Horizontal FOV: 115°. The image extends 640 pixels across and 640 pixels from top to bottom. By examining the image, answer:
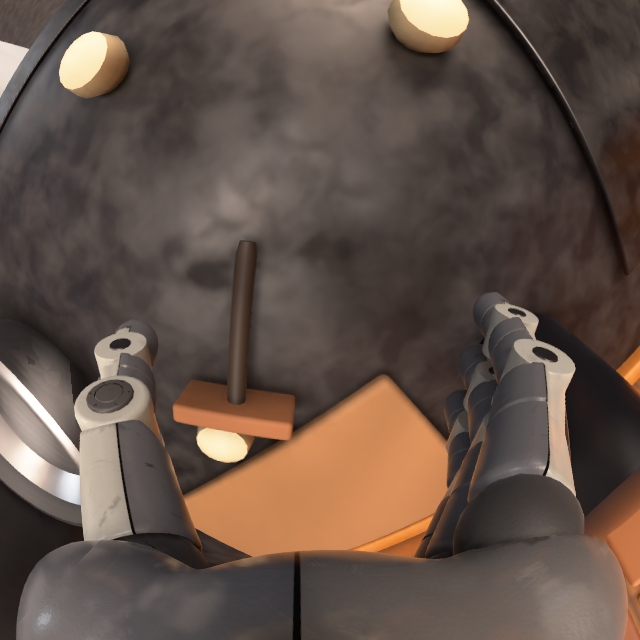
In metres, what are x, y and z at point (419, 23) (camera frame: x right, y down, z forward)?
(0.062, -0.184, 0.131)

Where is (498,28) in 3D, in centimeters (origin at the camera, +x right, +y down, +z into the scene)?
(14.3, -23.4, 15.1)

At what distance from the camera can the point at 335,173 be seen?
20.8 centimetres

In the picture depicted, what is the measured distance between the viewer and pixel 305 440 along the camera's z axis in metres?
0.286

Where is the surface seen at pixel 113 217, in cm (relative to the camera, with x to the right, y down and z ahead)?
(-16.9, -8.4, 21.5)

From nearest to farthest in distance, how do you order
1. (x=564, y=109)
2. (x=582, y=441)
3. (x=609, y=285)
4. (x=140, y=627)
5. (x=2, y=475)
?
(x=140, y=627), (x=582, y=441), (x=564, y=109), (x=609, y=285), (x=2, y=475)

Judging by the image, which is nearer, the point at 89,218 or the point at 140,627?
the point at 140,627

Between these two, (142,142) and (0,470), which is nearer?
(142,142)

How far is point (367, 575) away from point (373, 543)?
46.7 cm

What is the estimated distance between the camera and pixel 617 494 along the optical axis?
0.326 ft

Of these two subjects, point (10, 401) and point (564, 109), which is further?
point (10, 401)

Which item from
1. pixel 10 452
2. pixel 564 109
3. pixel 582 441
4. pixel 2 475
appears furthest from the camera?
pixel 10 452

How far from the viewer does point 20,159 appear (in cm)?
18.2

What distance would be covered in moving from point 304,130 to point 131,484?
8.68 inches

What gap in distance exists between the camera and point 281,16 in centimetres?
15.6

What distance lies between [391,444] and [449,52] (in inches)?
13.58

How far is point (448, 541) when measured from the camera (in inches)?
2.42

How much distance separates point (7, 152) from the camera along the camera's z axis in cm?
17.6

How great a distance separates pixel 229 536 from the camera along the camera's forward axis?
37.2cm

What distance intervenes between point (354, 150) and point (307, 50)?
8.5 cm

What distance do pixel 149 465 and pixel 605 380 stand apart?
24.9cm

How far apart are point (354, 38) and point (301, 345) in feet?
0.806

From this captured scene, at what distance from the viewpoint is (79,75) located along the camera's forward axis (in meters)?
0.131
